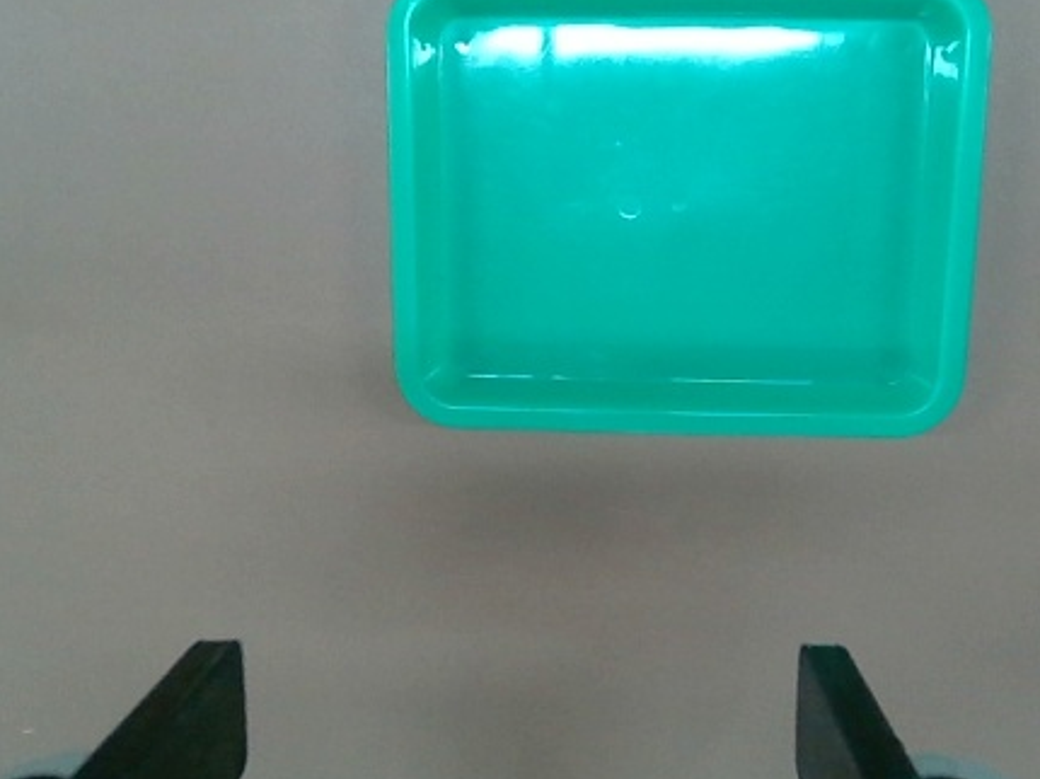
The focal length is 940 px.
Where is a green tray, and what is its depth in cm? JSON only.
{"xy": [685, 189], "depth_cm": 56.0}
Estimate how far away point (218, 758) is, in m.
0.141
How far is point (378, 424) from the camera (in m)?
0.601
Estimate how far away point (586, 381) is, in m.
0.587
